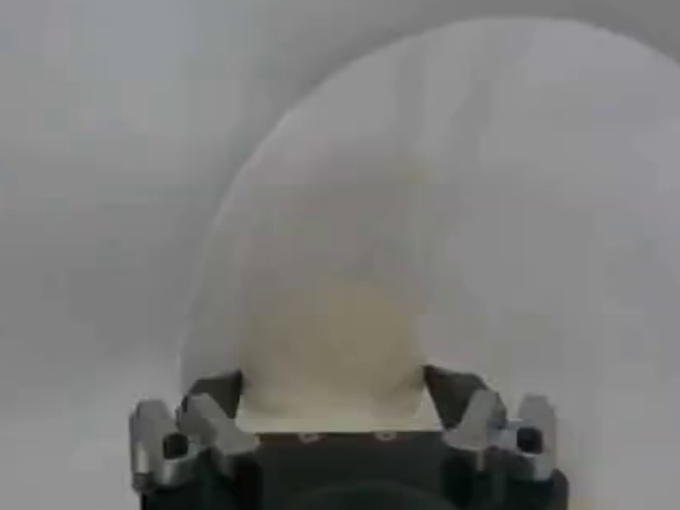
Query: So is the spot at pixel 421,113 further from the camera than 60 cm, would you say? Reply YES or NO.
Result: NO
Query: Let me know whether the spot at pixel 163,59 is farther from the camera than 10 cm. Reply YES or NO.
Result: YES
Query: Find the depth of the spot at pixel 569,287. Answer in a sentence.
Result: I'd estimate 25.8 cm.
Query: Which is nearest the camera out of the spot at pixel 43,349 and the spot at pixel 612,461? Tell me briefly.
Result: The spot at pixel 43,349.
Query: So how far away from us is the spot at pixel 160,271 in this picture? Tell me briefly.
Result: Approximately 22.3 cm.
